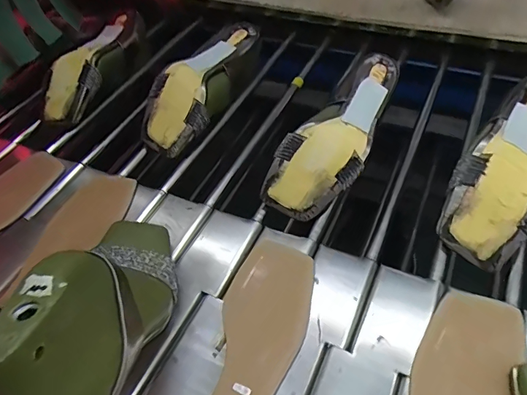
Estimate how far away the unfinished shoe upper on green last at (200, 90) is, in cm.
57.3
